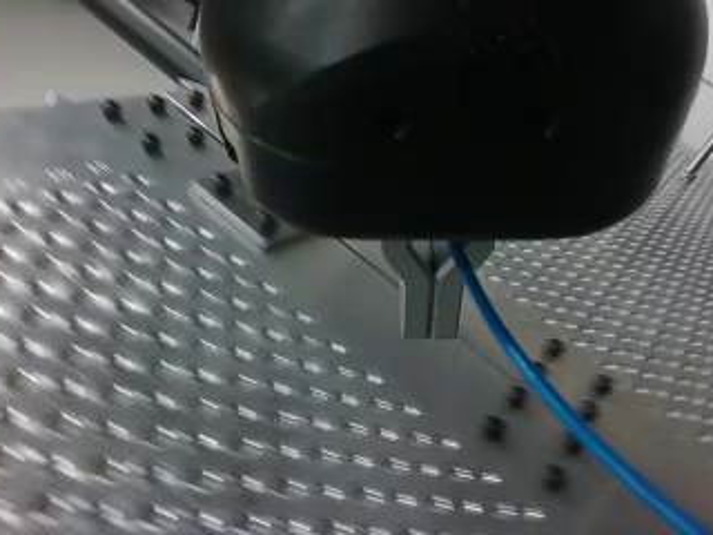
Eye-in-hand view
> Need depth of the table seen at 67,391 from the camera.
Depth: 0.218 m.
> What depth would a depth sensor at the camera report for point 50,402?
0.211 m, roughly.
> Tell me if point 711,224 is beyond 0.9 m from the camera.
No
